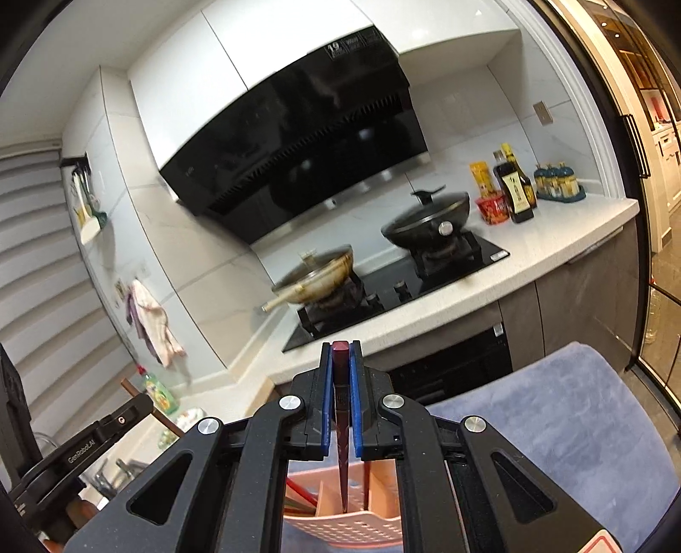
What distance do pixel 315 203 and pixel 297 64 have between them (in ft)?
1.91

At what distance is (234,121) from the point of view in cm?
67.3

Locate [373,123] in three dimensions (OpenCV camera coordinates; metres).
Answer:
(0.115, -0.593, 0.823)

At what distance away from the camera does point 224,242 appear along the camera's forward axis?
1.04 m

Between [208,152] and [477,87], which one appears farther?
[477,87]

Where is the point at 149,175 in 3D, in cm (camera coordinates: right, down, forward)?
(-71.2, -40.7, 71.6)

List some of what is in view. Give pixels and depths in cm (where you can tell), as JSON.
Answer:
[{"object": "blue-grey cloth", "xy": [553, 425]}, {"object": "dark red chopstick", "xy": [341, 353], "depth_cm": 11.2}]

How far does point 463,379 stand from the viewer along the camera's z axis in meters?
0.68

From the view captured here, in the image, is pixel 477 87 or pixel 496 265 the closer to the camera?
pixel 496 265

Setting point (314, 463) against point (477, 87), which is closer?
point (314, 463)

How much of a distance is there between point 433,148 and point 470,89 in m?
0.39

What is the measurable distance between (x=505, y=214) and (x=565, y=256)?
1.376 ft

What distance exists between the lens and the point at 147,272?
2.296ft

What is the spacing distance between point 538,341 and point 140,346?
4.697ft

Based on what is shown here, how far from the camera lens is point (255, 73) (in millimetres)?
607

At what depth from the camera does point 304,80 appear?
2.006 feet

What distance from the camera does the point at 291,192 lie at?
1.01 metres

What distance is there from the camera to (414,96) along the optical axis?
2.972 feet
